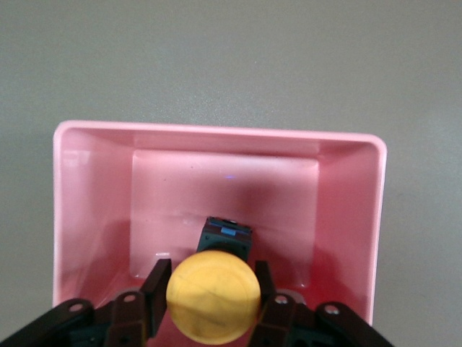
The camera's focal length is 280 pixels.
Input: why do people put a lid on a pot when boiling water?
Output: the lid keeps the heat and steam in, so the water comes to a boil faster.
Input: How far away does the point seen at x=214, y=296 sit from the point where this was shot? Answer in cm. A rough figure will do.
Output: 11 centimeters
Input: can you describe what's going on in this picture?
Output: a black gripper is holding a round yellow object over a pink rectangular bin. a small dark piece with a bit of blue on it shows just behind the yellow object. the bin sits on a plain grey surface.
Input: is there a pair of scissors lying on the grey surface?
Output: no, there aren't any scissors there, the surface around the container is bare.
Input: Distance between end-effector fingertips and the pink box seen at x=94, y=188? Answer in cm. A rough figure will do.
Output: 8 centimeters
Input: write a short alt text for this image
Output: a black robot gripper holds a yellow round object over a pink plastic bin on a grey surface.
